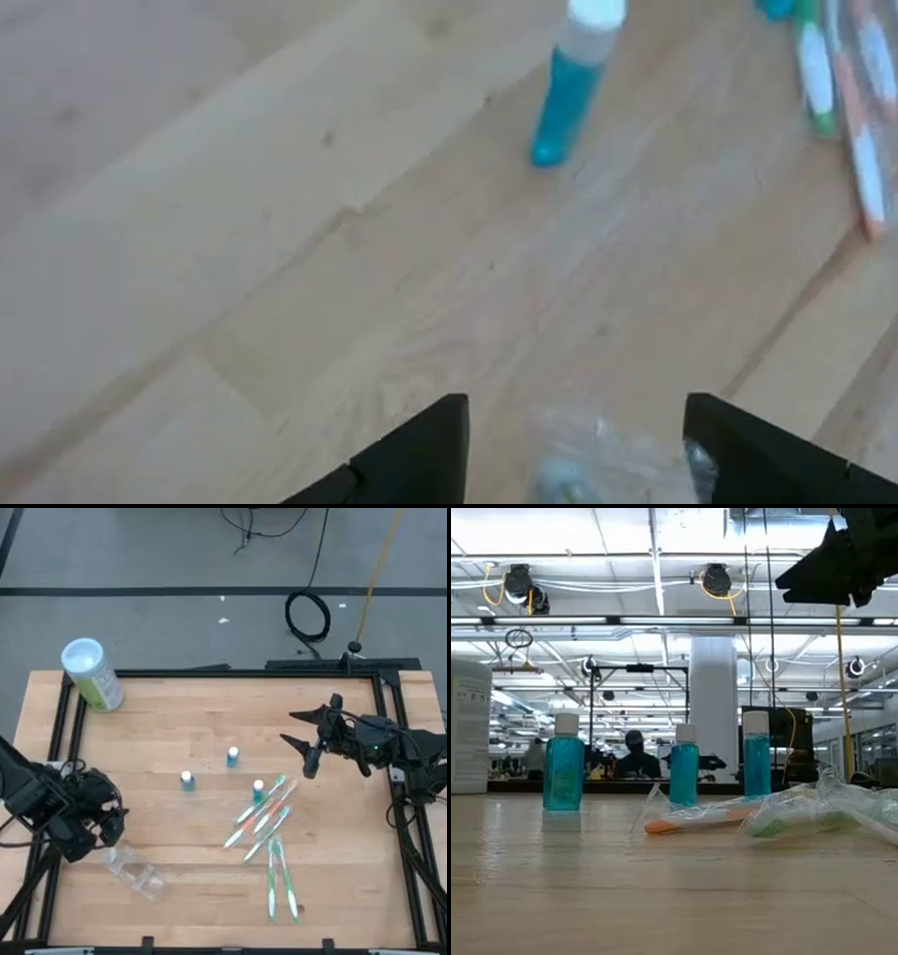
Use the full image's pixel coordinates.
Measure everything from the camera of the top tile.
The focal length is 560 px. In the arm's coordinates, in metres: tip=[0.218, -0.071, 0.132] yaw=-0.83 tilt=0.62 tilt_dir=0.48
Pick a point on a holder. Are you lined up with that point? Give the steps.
Holder: at (596, 491)
Going straight down, the gripper lands at: (487, 437)
Offset right in the picture ~ 0.049 m
Offset up in the picture ~ -0.023 m
Picture right, in the arm's axes = (cos(yaw), sin(yaw)) = (cos(-0.83), sin(-0.83)) = (0.675, -0.738)
Picture up, in the arm's axes = (-sin(yaw), cos(yaw)) = (0.738, 0.675)
Move = offset right * picture right + offset up * picture up = 0.049 * (0.675, -0.738) + (-0.023) * (0.738, 0.675) = (0.016, -0.052) m
New position = tip + move = (0.218, -0.071) + (0.016, -0.052) = (0.234, -0.123) m
Length of the move = sqrt(0.016**2 + (-0.052)**2) = 0.054 m
Lined up (within 0.02 m)? 0.054 >= 0.02, so no
